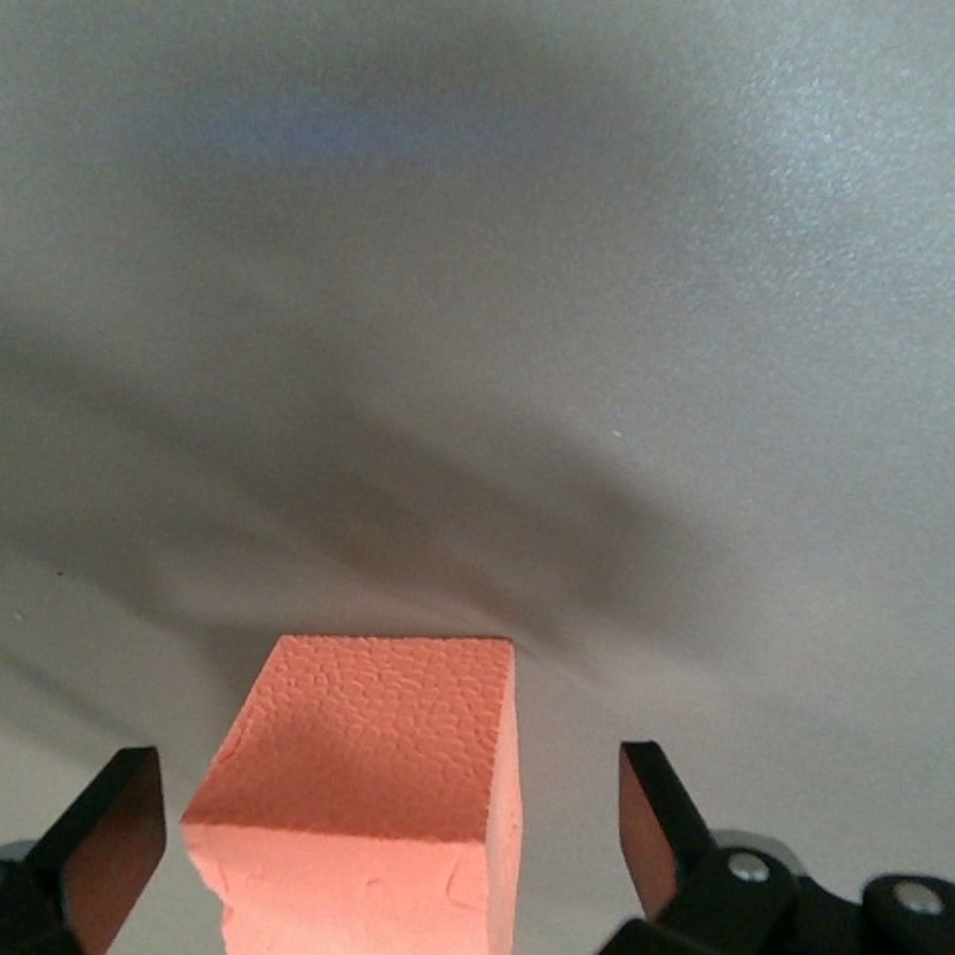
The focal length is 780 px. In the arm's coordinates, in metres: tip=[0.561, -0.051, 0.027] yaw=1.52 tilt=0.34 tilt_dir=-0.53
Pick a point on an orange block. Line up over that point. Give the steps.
Orange block: pixel (352, 819)
Going straight down, the gripper lands at: (394, 768)
Offset right in the image ≈ -0.002 m
Offset up in the image ≈ 0.012 m (as if seen from straight overhead; perspective puts the point's pixel below the landing spot)
Image right, in the arm's axes = (cos(yaw), sin(yaw)) = (cos(1.52), sin(1.52)) = (0.051, 0.999)
Image up, in the arm's axes = (-sin(yaw), cos(yaw)) = (-0.999, 0.051)
Move = offset right × image right + offset up × image up = -0.002 × (0.051, 0.999) + 0.012 × (-0.999, 0.051) = (-0.012, -0.001) m
New position = tip + move = (0.561, -0.051) + (-0.012, -0.001) = (0.549, -0.052) m
Distance to move = √((-0.012)² + (-0.001)²) = 0.012 m
Lined up already (within 0.02 m)? 0.012 < 0.02, so yes
